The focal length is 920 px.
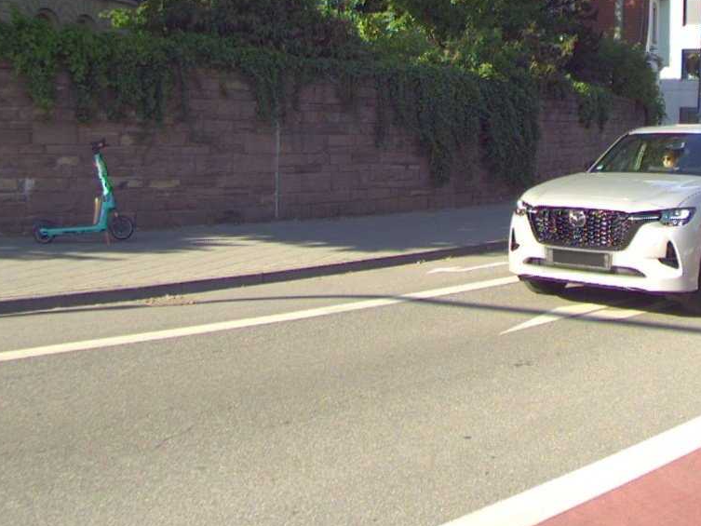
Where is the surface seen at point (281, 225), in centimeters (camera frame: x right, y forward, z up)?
(-98, 1327, 52)

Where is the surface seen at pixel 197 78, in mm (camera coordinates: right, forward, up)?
(-2168, 12988, 2525)

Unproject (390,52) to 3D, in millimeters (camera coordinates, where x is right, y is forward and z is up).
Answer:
(766, 17162, 3825)

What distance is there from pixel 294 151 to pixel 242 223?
1595mm

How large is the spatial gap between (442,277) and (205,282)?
2519 millimetres

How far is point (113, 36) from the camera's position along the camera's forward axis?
12.2 meters

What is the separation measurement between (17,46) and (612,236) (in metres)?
7.73

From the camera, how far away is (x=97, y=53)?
472 inches

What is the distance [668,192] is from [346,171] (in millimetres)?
7669

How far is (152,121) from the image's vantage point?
1273 cm

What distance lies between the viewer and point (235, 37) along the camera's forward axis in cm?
1379

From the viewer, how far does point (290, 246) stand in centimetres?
1160

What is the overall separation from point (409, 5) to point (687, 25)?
40.8m

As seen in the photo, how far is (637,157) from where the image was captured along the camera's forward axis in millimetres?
10513

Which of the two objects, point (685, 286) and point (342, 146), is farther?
point (342, 146)

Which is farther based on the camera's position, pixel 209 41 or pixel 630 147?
pixel 209 41

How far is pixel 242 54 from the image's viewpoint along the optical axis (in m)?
13.4

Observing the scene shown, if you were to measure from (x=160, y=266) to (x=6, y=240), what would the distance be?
8.06ft

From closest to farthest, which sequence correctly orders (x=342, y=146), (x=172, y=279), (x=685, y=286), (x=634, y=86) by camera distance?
(x=685, y=286)
(x=172, y=279)
(x=342, y=146)
(x=634, y=86)

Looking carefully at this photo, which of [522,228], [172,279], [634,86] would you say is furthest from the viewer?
[634,86]

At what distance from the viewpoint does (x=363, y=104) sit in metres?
15.1

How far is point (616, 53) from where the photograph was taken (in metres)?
30.4

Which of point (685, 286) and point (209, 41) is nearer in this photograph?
point (685, 286)
